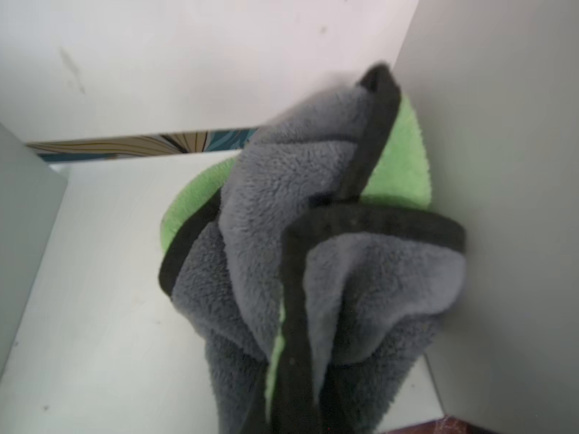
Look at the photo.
- Checking: how far is the spot at pixel <498, 210> from my camera right now?
- 6.8 cm
- distance from camera to the spot at pixel <99, 386>?
- 10.3 cm
- Is the spot at pixel <251, 55> or is the spot at pixel <95, 283> the farther one from the camera?
- The spot at pixel <95, 283>
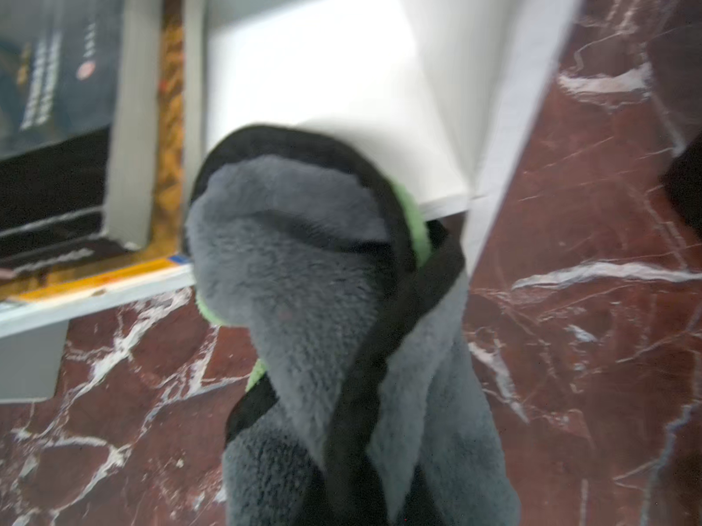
- Checking: how far is the spot at pixel <78, 493> from my camera right now?
- 21.8 cm
- distance from camera to the spot at pixel <571, 367>?
- 16.8 cm
- Is the spot at pixel <63, 417> or is the spot at pixel <473, 353> the farther one from the camera?
- The spot at pixel <63, 417>
